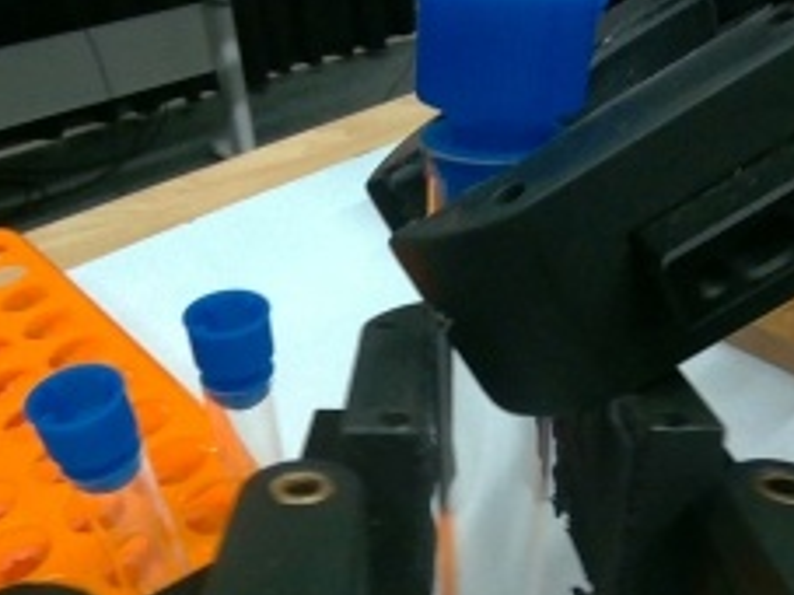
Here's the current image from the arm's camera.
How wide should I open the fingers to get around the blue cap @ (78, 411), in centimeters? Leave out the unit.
1.5
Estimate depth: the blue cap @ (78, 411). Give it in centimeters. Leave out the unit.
12.9
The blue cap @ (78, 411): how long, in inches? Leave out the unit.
0.9
